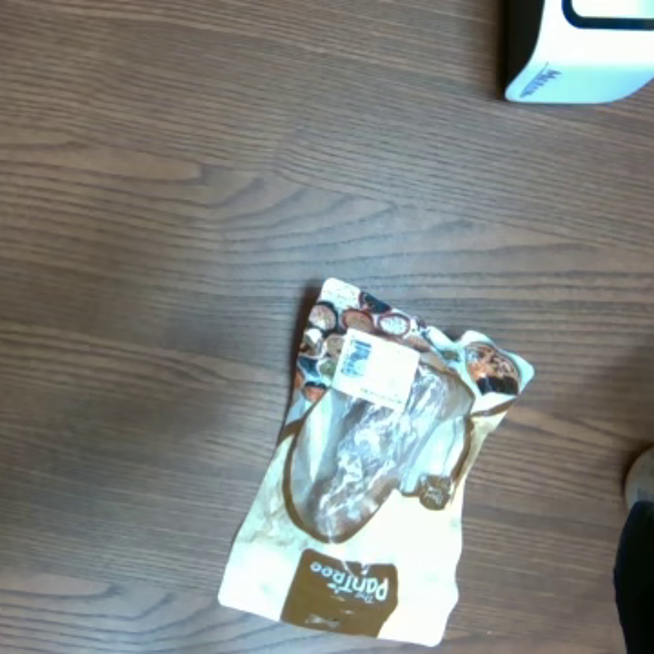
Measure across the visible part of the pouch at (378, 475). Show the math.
Actual span ≈ 13.2 cm
Opposite edges: (277, 441), (461, 503)
Span in the image = sqrt((461 - 277)^2 + (503 - 441)^2) = 194 px
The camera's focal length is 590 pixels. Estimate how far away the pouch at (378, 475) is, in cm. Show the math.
Depth = focal length * actual span / span in the image = 590 * 13.2 / 194 = 40.1 cm
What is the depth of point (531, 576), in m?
0.416
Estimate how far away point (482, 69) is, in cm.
39.8
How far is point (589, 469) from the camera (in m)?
0.416
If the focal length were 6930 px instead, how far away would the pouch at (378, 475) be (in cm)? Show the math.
Depth = focal length * actual span / span in the image = 6930 * 13.2 / 194 = 471.5 cm
